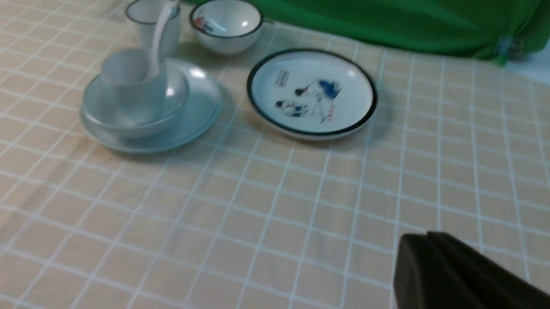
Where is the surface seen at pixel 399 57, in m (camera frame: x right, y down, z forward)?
(0.196, -0.175, 0.654)

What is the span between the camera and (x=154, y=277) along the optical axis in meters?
0.384

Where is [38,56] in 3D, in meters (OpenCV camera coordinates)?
(-0.366, -0.157, 0.586)

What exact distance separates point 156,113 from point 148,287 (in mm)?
215

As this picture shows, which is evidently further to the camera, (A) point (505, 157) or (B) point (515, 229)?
(A) point (505, 157)

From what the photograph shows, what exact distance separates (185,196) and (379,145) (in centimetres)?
26.2

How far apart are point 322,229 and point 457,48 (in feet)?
1.399

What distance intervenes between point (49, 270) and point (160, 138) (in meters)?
0.185

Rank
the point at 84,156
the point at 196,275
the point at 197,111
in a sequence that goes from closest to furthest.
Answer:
the point at 196,275 < the point at 84,156 < the point at 197,111

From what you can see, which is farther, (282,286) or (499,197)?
(499,197)

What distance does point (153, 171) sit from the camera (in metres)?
0.469

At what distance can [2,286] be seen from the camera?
36.4 centimetres

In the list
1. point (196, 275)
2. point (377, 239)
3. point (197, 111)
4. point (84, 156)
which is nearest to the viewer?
point (196, 275)

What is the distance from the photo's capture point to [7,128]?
0.494 metres

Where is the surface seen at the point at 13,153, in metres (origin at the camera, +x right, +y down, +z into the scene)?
(-0.323, -0.010, 0.468)

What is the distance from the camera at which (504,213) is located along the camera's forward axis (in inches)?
18.71

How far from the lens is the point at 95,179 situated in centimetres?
45.4

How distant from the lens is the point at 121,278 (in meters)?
0.380

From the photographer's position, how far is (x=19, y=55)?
23.06 inches

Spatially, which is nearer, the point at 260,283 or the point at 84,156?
the point at 260,283

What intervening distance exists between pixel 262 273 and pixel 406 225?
0.583 ft

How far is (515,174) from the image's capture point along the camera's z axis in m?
0.516

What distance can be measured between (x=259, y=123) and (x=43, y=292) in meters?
0.311
